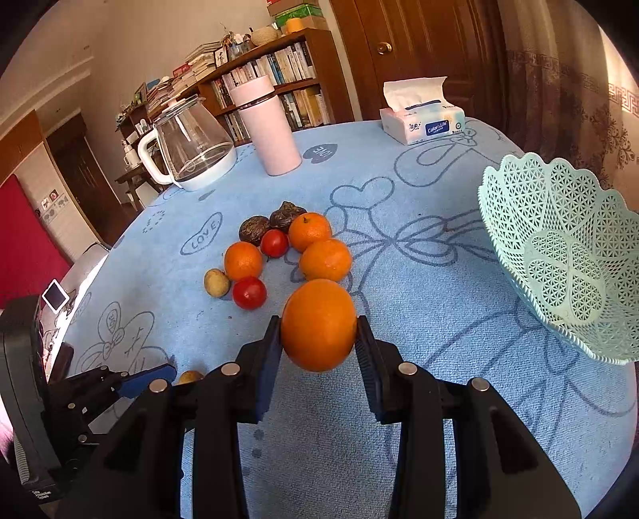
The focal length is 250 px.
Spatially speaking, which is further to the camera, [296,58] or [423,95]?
[296,58]

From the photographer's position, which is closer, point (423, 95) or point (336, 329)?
point (336, 329)

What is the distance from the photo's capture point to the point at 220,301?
22.3 cm

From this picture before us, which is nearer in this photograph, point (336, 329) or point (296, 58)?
point (336, 329)

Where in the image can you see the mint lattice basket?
[559, 256]

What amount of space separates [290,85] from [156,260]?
1063 millimetres

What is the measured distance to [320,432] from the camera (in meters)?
0.123

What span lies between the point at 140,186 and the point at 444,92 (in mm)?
3280

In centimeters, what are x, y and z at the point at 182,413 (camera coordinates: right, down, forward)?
(-4.6, 5.1, 6.2)

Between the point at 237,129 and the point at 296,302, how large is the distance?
159.7cm

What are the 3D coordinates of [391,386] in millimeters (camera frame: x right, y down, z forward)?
(25, 42, 72)

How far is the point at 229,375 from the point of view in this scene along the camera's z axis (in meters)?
0.073

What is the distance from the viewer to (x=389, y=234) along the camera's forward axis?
21.9 centimetres

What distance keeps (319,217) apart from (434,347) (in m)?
0.146

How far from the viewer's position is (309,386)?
14.8 cm

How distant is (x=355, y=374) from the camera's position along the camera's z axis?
0.477ft

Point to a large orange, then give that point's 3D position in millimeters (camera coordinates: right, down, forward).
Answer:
[318,324], at (1, 27, 102)

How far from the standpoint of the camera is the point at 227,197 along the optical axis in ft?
1.195

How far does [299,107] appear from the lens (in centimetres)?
108.2
